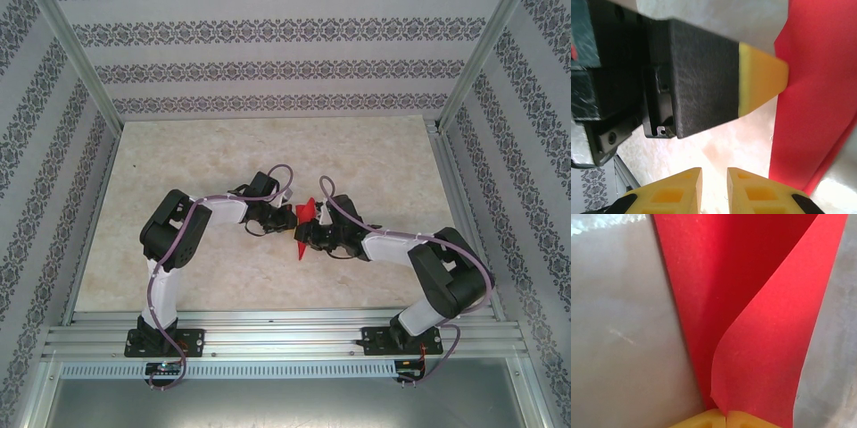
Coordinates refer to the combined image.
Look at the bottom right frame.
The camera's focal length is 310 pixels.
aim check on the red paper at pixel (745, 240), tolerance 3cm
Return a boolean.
False
